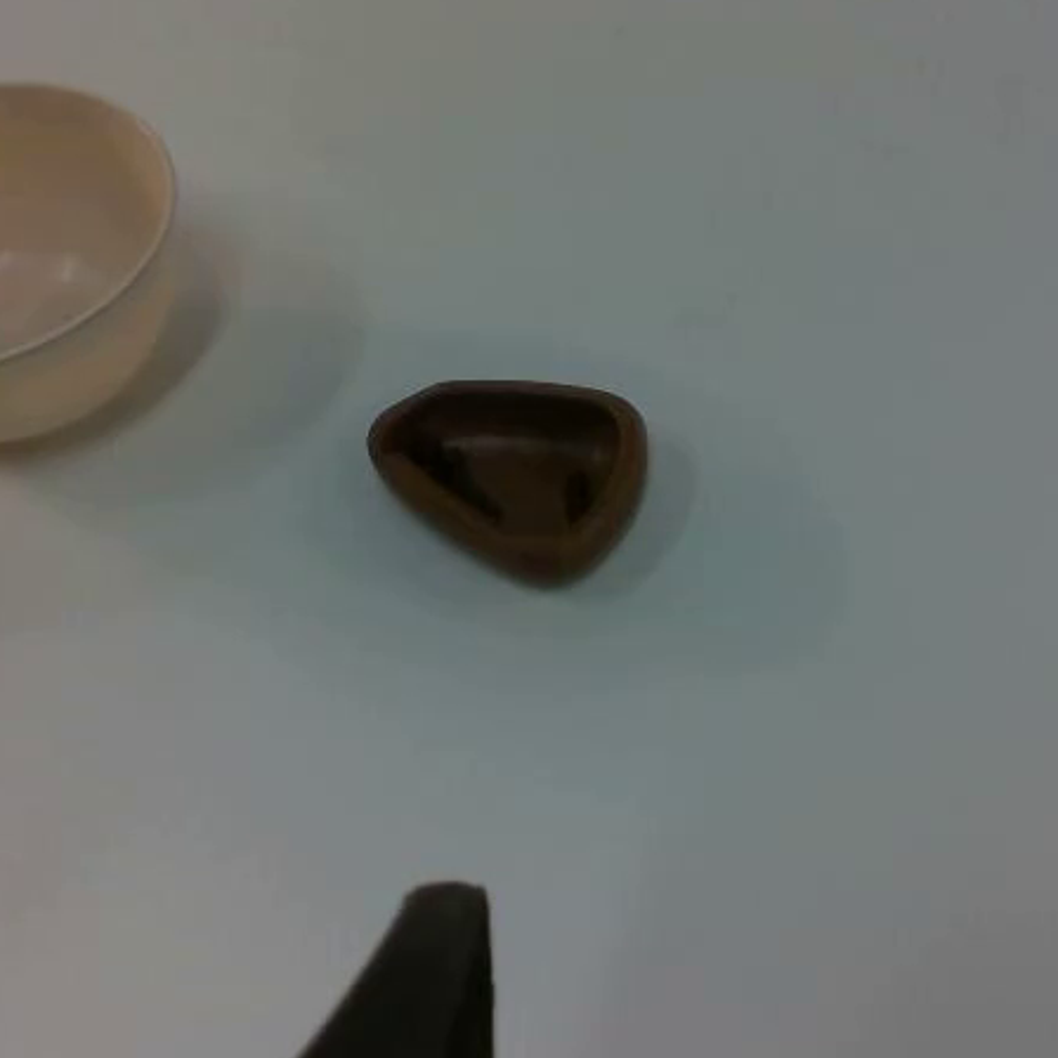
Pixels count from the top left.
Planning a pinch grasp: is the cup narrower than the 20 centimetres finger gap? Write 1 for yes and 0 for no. 1
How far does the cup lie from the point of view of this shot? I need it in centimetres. 49.0 centimetres
